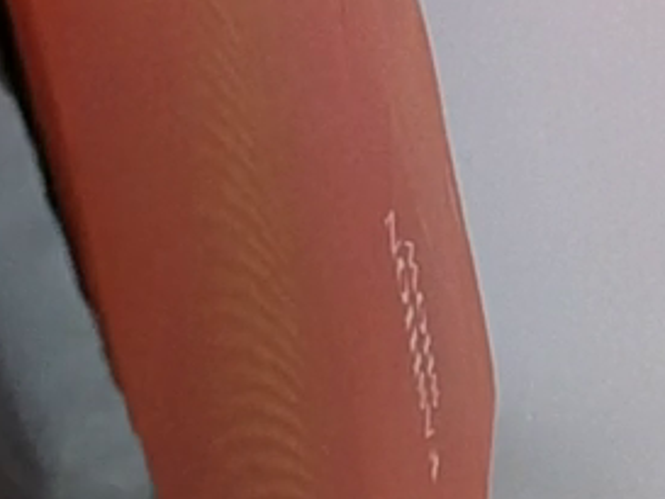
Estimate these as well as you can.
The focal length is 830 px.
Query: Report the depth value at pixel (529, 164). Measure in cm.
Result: About 44.1 cm from the camera.
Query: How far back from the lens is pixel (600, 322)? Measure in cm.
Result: The depth is 51.7 cm.
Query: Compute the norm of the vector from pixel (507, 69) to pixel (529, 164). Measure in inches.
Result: ~2.3 in
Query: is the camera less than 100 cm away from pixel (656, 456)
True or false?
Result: True
